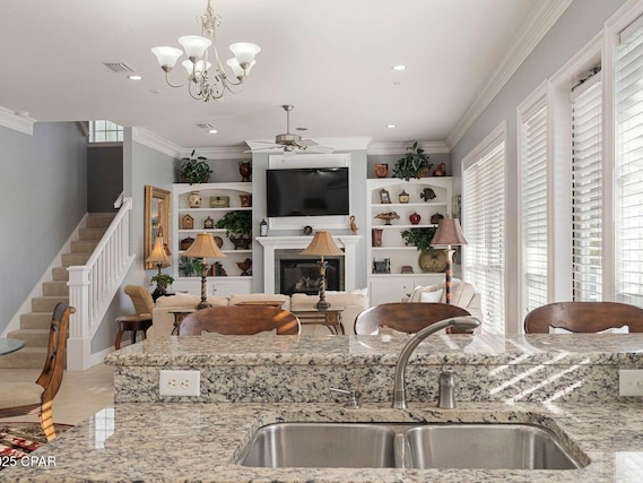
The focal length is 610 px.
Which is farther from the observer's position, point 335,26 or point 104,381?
point 104,381

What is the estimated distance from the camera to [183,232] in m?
9.52

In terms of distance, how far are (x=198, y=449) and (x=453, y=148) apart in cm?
807

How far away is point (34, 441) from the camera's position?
4.07 m

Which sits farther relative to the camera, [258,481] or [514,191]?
[514,191]

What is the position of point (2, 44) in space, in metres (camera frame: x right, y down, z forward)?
(-2.37, -1.47, 4.64)

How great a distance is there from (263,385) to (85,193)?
8292mm

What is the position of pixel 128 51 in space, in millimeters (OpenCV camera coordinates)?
(-1501, -1476, 4812)

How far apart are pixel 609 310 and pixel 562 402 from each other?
928 mm

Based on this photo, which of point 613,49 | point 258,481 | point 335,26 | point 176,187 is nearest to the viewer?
point 258,481

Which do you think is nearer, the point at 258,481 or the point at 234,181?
the point at 258,481

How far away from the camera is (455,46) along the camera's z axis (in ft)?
15.5

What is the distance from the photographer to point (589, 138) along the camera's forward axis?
3.58 meters

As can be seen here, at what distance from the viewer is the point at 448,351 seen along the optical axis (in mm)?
1597

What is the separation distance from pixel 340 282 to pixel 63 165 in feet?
13.5

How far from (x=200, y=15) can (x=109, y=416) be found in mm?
3263

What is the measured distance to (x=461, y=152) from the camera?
8.00 metres

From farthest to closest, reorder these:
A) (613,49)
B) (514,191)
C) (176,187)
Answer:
(176,187)
(514,191)
(613,49)

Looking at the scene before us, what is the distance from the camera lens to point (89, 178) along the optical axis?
9.32 metres

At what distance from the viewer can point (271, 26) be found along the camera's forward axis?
429 cm

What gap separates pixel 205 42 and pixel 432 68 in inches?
93.8

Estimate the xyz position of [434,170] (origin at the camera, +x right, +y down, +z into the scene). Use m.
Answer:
(1.72, -1.08, 9.29)

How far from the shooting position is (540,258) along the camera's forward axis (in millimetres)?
4438
